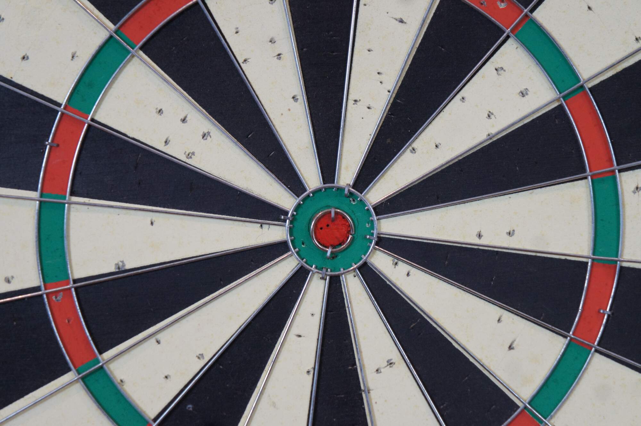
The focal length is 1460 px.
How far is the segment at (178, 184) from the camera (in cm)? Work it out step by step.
Opposite edges: (85, 135), (280, 220)
Actual size ≈ 7.8 cm
Size in pixels = √((280 - 85)² + (220 - 135)²) = 213 px
Depth = focal length · actual size / size in pixels = 1460 · 7.8 / 213 = 53.5 cm
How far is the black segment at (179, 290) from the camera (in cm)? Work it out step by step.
Opposite edges: (76, 296), (288, 250)
Actual size ≈ 8.0 cm
Size in pixels = √((288 - 76)² + (296 - 250)²) = 217 px
Depth = focal length · actual size / size in pixels = 1460 · 8.0 / 217 = 53.8 cm
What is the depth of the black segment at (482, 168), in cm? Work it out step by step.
Opposite edges: (375, 207), (582, 156)
Actual size ≈ 7.9 cm
Size in pixels = √((582 - 375)² + (207 - 156)²) = 213 px
Depth = focal length · actual size / size in pixels = 1460 · 7.9 / 213 = 54.2 cm
